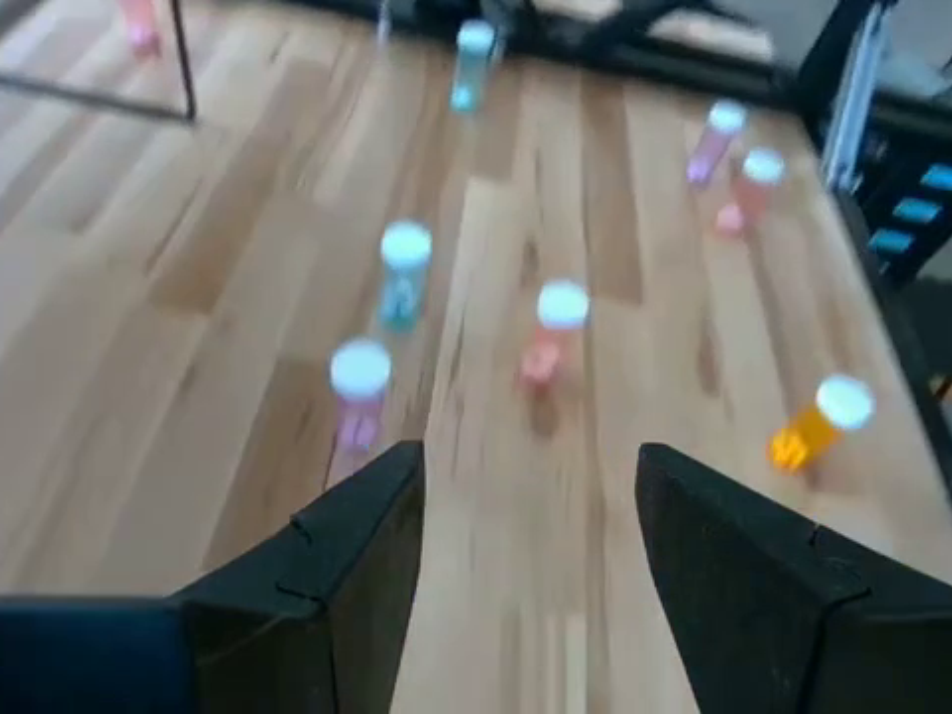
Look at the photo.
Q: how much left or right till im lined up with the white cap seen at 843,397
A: 176 millimeters to the right
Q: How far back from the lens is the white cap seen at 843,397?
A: 331 millimeters
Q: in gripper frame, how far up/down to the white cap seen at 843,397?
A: 75 millimeters down
